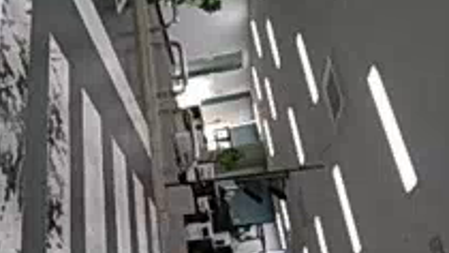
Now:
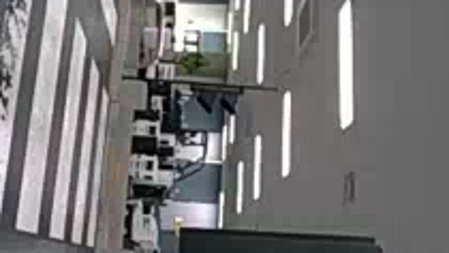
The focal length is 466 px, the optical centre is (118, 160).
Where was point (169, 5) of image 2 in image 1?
[195, 109]
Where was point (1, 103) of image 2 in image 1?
[55, 232]
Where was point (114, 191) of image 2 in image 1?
out of view
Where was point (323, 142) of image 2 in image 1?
[391, 210]
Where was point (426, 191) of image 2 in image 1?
out of view
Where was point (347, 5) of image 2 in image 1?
[373, 70]
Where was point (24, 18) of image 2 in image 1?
[64, 146]
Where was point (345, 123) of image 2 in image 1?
[409, 185]
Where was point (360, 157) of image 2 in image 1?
[438, 218]
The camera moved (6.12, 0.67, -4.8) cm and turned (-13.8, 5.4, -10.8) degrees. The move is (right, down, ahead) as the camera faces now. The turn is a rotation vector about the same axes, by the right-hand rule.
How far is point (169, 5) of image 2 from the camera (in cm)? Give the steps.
Match in image 1: (195, 109)
Lens distortion: small
Corrected for the turn = (195, 109) rotated by (13.8, -5.4, 10.8) degrees = (173, 4)
Parallax in x = 173 - 169 = 4 px, too small to triangulate
Depth ≈ 886.7 cm
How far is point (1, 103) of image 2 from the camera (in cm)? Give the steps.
Match in image 1: (55, 232)
Lens distortion: small
Corrected for the turn = (55, 232) rotated by (13.8, -5.4, 10.8) degrees = (8, 102)
Parallax in x = 8 - 1 = 7 px, too small to triangulate
Depth ≈ 295.6 cm
